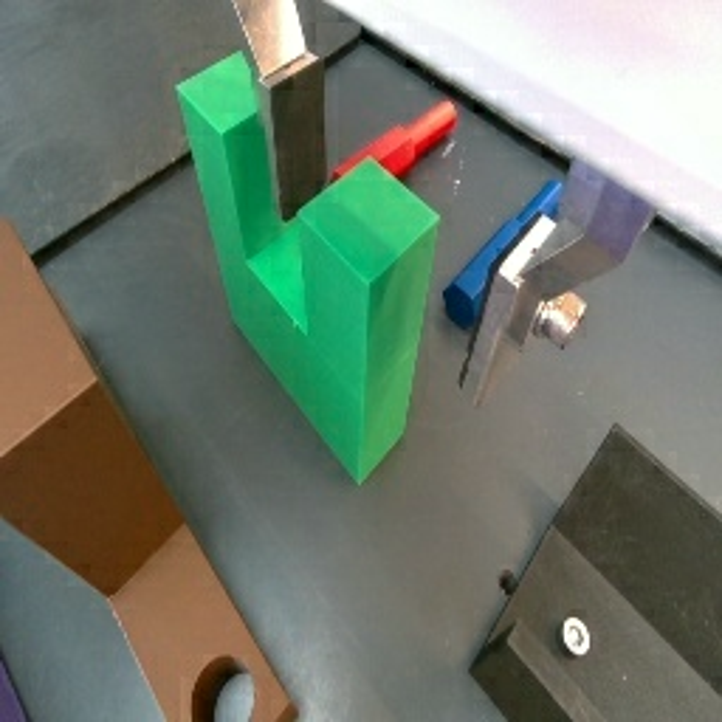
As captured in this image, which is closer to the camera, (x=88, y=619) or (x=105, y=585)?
(x=105, y=585)

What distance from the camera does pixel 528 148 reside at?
30.7 cm

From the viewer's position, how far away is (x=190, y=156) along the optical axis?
300mm

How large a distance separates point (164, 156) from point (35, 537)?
22.3 cm

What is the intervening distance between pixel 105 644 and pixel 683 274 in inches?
12.83

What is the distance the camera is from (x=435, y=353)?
23.0cm

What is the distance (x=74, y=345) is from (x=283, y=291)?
0.267ft

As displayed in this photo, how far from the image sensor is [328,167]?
0.983 feet

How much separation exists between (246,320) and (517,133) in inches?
8.79

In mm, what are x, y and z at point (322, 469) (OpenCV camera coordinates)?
(-13, 36, 202)

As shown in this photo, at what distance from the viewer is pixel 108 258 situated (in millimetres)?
258

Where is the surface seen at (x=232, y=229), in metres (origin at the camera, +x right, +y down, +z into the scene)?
(-0.048, -0.041, 0.178)

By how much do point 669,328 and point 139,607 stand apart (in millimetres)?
273

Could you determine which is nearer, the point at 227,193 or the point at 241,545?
the point at 227,193

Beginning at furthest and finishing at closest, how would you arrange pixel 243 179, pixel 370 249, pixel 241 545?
pixel 241 545 → pixel 243 179 → pixel 370 249

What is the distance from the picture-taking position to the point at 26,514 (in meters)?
0.11

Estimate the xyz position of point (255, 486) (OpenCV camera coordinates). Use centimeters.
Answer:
(-4.4, 4.1, 19.8)

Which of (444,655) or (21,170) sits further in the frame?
(21,170)

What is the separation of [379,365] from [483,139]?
0.22 meters

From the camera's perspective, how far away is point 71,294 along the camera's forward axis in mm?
246

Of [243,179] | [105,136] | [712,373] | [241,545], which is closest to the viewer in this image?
[243,179]

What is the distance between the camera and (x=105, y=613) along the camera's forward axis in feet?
0.57

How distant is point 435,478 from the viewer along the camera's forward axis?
0.658 ft
